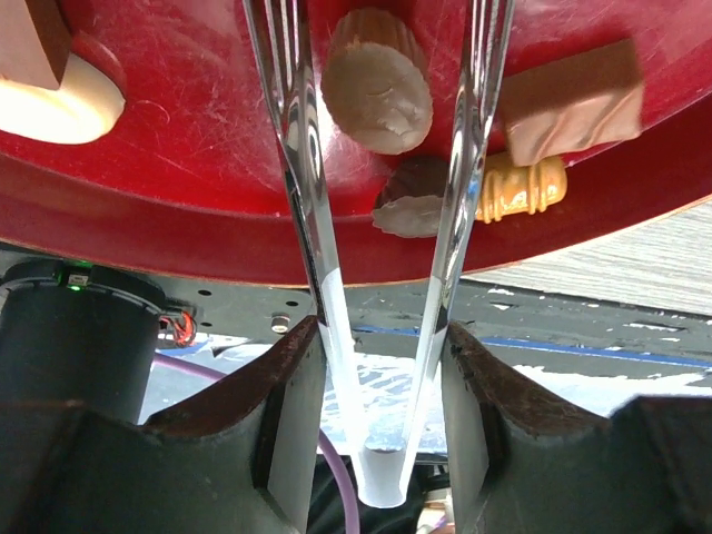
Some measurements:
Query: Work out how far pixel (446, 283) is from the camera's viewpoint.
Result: Pixel (446, 283) sits 12.1 centimeters from the camera.
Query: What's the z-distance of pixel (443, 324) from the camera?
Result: Relative to the camera, pixel (443, 324) sits at a depth of 12.8 centimeters.
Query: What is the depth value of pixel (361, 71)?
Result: From where the picture was taken, pixel (361, 71) is about 10.4 centimeters away.
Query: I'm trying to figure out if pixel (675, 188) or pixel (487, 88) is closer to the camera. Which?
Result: Looking at pixel (675, 188) and pixel (487, 88), what sits nearer the lens is pixel (487, 88).
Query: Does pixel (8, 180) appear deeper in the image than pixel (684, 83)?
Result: yes
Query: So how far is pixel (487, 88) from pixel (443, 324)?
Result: The distance separating pixel (487, 88) and pixel (443, 324) is roughly 6.1 centimeters.
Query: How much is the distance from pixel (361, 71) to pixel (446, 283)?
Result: The distance from pixel (361, 71) to pixel (446, 283) is 5.4 centimeters.
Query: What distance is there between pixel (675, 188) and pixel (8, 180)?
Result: Going straight from pixel (675, 188) to pixel (8, 180) covers 20.3 centimeters.
